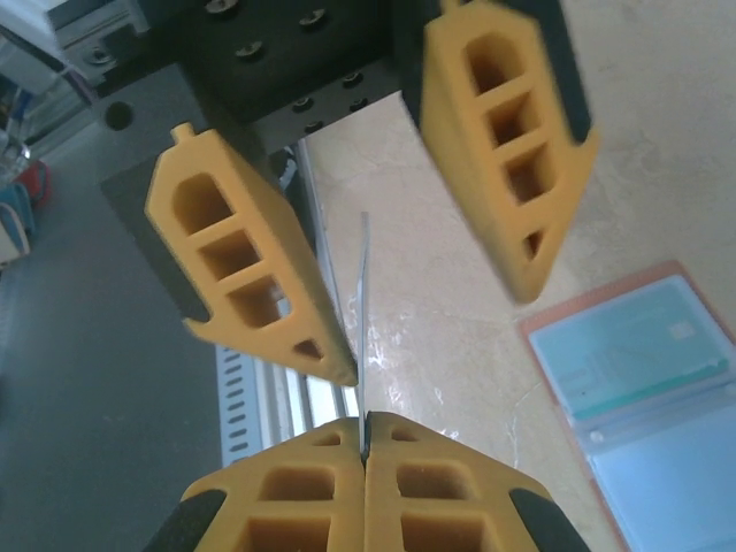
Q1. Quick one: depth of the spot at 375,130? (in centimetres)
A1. 43.4 centimetres.

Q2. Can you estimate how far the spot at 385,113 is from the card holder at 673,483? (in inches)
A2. 14.2 inches.

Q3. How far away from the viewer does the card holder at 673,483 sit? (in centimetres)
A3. 23.6 centimetres.

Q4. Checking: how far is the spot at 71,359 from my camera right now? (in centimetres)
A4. 50.6 centimetres.

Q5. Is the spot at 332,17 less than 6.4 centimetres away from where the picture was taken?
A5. No.

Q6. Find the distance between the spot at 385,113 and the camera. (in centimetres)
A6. 43.7 centimetres.

